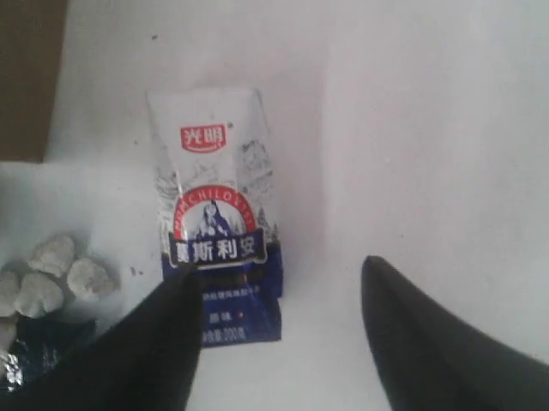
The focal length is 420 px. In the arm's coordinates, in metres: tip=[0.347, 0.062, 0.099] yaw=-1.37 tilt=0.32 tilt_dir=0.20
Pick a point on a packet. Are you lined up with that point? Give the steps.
Packet: pixel (212, 164)
Going straight down, the gripper lands at: (269, 261)
Error right in the image ~ -0.024 m
Error up in the image ~ 0.039 m
Image right, in the arm's axes = (cos(yaw), sin(yaw)) = (cos(-1.37), sin(-1.37)) = (0.199, -0.980)
Image up, in the arm's axes = (-sin(yaw), cos(yaw)) = (0.980, 0.199)
Move = error right * image right + error up * image up = -0.024 * (0.199, -0.980) + 0.039 * (0.980, 0.199) = (0.033, 0.031) m
Target = tip + move = (0.347, 0.062) + (0.033, 0.031) = (0.380, 0.093) m
Distance to move = sqrt(0.033**2 + 0.031**2) = 0.045 m
Lined up (within 0.02 m)? 0.045 >= 0.02, so no
